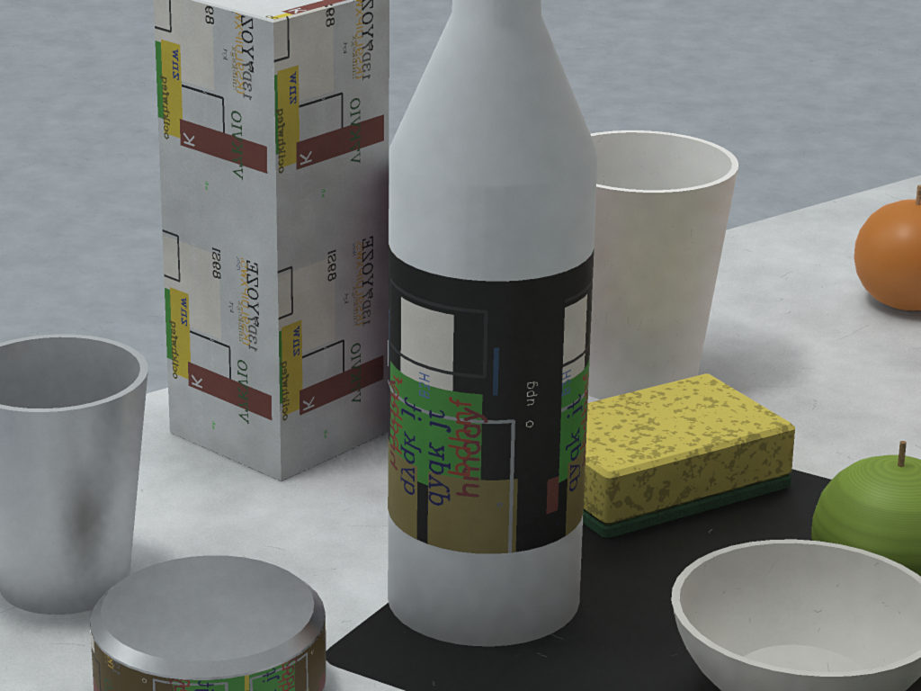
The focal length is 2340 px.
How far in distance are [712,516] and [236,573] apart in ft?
0.745

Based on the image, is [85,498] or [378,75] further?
[378,75]

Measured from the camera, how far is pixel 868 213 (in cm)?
134.1

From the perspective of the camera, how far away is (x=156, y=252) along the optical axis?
384.8cm

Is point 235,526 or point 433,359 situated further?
point 235,526

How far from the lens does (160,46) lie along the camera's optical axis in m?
0.987

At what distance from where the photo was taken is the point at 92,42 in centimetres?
496.4

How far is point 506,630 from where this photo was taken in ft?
2.925

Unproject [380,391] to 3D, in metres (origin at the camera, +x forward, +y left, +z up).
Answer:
(1.052, 0.036, -0.021)

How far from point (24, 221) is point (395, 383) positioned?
10.445ft

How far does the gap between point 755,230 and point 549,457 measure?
475 millimetres

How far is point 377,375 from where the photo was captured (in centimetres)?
104.7

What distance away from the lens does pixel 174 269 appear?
1024 mm

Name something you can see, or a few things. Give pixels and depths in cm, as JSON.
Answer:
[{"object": "cup", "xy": [67, 468], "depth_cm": 87.8}, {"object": "sponge", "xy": [679, 453], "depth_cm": 98.0}]

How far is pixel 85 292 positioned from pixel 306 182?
9.044 feet

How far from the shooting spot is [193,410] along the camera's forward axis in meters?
1.044

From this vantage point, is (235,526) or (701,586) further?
(235,526)

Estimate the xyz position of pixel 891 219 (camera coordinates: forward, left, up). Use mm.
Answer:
(1186, -218, 64)
